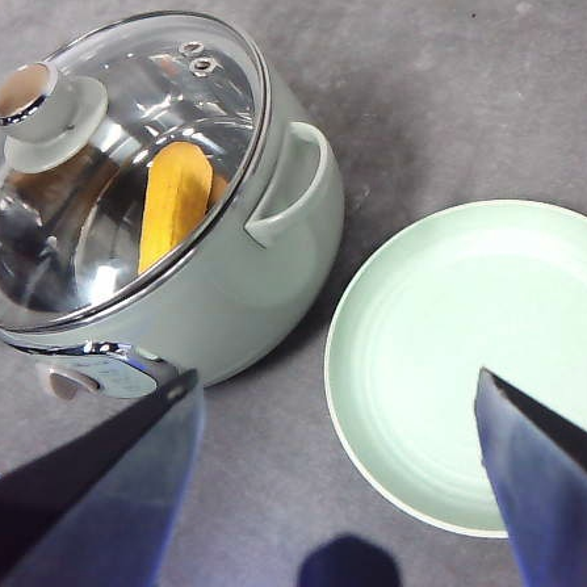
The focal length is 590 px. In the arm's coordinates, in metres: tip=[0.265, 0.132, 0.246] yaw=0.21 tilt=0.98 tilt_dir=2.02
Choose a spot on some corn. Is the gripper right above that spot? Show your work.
Corn: at (173, 198)
Spot straight below the gripper: (469, 535)
Gap right in the image ≈ -0.171 m
Gap up in the image ≈ 0.211 m
Image right, in the arm's axes = (cos(yaw), sin(yaw)) = (cos(0.21), sin(0.21)) = (0.978, 0.208)
Image up, in the arm's axes = (-sin(yaw), cos(yaw)) = (-0.208, 0.978)
Move = gap right × image right + gap up × image up = -0.171 × (0.978, 0.208) + 0.211 × (-0.208, 0.978) = (-0.211, 0.171) m
Goal = tip + move = (0.265, 0.132) + (-0.211, 0.171) = (0.054, 0.303) m
Distance to move = √((-0.211)² + 0.171²) = 0.272 m
Lined up (within 0.02 m)? 0.272 ≥ 0.02, so no
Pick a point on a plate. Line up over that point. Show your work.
Plate: at (500, 357)
Spot straight below the gripper: (469, 535)
Gap right in the image ≈ 0.029 m
Gap up in the image ≈ 0.100 m
Image right, in the arm's axes = (cos(yaw), sin(yaw)) = (cos(0.21), sin(0.21)) = (0.978, 0.208)
Image up, in the arm's axes = (-sin(yaw), cos(yaw)) = (-0.208, 0.978)
Move = gap right × image right + gap up × image up = 0.029 × (0.978, 0.208) + 0.100 × (-0.208, 0.978) = (0.008, 0.104) m
Goal = tip + move = (0.265, 0.132) + (0.008, 0.104) = (0.273, 0.236) m
Distance to move = √(0.008² + 0.104²) = 0.104 m
Lined up already (within 0.02 m)? 0.104 ≥ 0.02, so no
